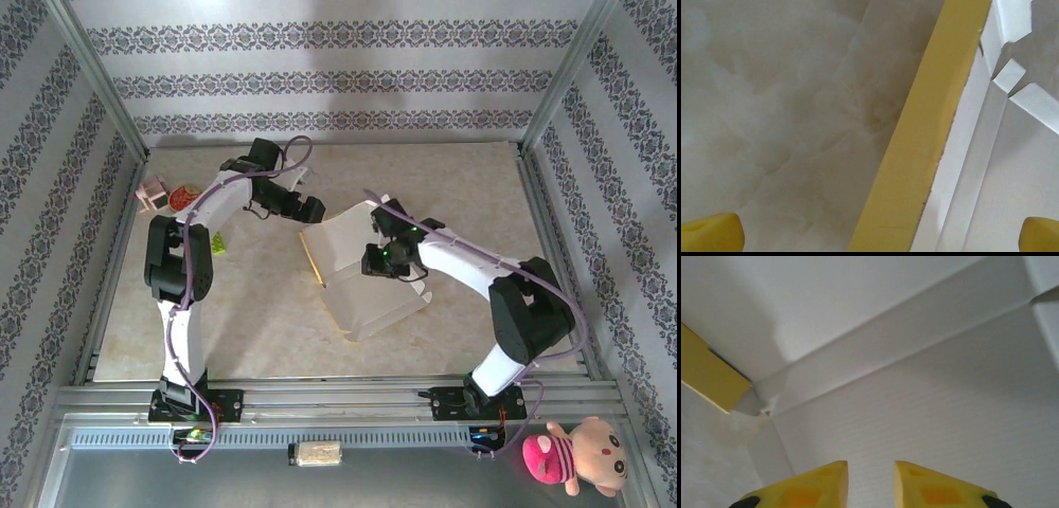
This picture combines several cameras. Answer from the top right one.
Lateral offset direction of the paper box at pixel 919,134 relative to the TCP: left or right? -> right
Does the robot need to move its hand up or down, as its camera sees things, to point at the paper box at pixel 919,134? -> up
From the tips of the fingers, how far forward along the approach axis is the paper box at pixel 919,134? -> roughly 4.6cm
